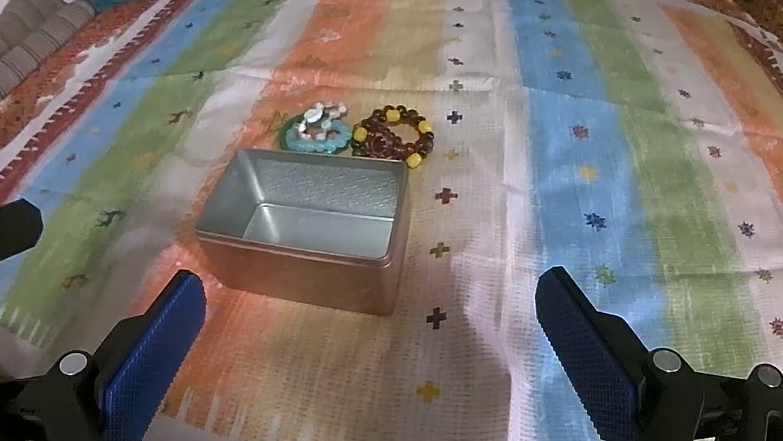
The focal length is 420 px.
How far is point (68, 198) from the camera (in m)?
0.380
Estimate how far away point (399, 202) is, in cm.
28.6
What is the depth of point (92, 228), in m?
0.351
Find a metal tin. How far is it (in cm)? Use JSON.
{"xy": [316, 229], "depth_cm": 35.1}
